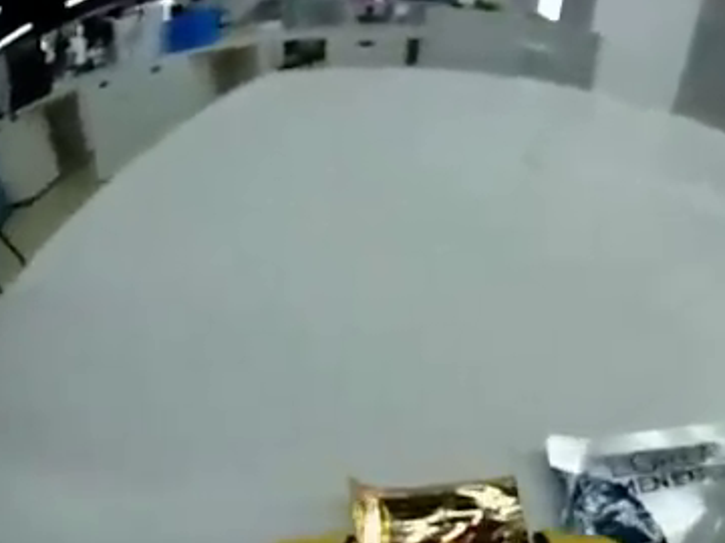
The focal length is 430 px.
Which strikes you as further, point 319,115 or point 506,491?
point 319,115

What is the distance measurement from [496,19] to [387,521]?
3.607 ft

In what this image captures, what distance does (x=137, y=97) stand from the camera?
2081 millimetres

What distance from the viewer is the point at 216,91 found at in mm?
2382

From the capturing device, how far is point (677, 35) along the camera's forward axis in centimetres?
178.7

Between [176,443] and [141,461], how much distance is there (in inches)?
0.68

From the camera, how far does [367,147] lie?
1.306 feet

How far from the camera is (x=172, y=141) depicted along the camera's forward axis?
49.1 centimetres

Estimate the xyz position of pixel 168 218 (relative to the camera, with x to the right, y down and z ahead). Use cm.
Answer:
(-15.2, -4.7, 31.0)

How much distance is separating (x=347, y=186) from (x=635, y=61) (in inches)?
102.08

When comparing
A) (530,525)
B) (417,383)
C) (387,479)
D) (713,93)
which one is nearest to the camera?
(530,525)

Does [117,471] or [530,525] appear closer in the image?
[530,525]

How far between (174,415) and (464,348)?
0.131 meters

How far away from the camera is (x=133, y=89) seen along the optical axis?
205.4 centimetres

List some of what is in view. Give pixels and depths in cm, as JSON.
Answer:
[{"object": "white table", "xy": [349, 302], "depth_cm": 21.3}]

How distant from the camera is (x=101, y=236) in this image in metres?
0.303

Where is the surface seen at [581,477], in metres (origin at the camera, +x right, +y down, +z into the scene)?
(0.077, 0.072, 0.125)

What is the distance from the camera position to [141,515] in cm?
12.4
